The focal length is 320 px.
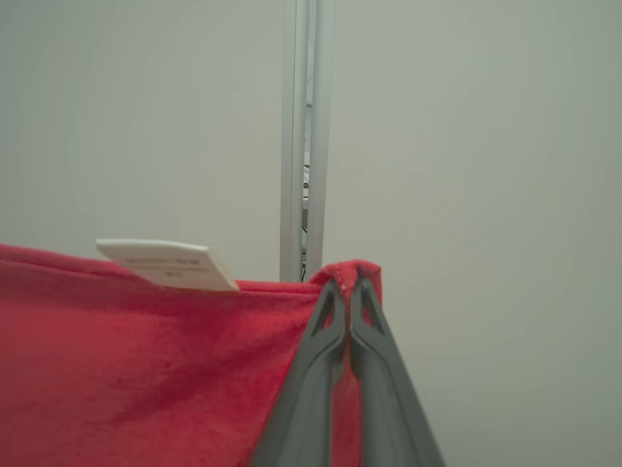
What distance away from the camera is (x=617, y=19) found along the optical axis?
38.0 centimetres

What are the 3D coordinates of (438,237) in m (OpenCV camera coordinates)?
(0.206, 0.005, 0.500)

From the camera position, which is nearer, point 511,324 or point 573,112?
point 573,112

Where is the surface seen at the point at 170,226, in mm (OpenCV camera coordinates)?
(-267, -13, 644)

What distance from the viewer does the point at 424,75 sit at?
0.476 metres

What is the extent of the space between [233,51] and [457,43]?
34.9 centimetres

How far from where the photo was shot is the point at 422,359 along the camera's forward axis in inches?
20.91

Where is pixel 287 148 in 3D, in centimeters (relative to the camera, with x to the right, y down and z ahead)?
(-3.7, -14.2, 55.9)

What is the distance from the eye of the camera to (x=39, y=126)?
2.299ft

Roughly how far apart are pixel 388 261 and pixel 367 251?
0.128 ft

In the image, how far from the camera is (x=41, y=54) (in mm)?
669

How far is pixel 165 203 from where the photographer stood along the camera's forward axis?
0.640 metres

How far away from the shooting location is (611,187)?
412 millimetres

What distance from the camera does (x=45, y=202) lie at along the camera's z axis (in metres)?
0.725

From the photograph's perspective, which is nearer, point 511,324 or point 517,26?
point 517,26

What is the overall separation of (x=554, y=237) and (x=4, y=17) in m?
1.082

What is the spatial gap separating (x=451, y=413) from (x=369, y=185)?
428 mm

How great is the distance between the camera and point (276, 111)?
1.811 feet

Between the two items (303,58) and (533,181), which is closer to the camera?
(533,181)

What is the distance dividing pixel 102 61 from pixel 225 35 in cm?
25.2

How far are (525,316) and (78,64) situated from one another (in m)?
0.908
